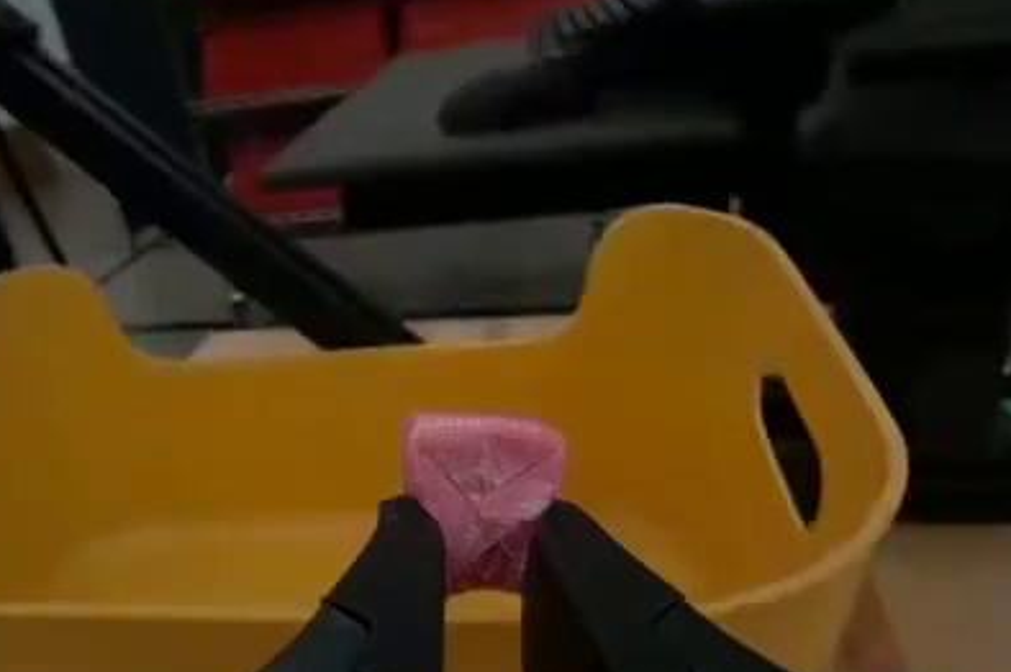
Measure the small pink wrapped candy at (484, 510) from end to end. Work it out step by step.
Physical size ≈ 2.1 cm
Endpoints: (484, 414), (484, 586)
Size in pixels = 586 − 414 = 172 px
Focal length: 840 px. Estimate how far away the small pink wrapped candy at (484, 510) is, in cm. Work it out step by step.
Depth = focal length × physical size ÷ size in pixels = 840 × 2.1 ÷ 172 = 10.3 cm
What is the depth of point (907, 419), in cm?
28.1
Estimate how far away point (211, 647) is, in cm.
13.4
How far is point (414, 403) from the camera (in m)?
0.30
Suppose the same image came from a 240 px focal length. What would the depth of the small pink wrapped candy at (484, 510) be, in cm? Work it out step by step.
Depth = focal length × physical size ÷ size in pixels = 240 × 2.1 ÷ 172 = 2.9 cm
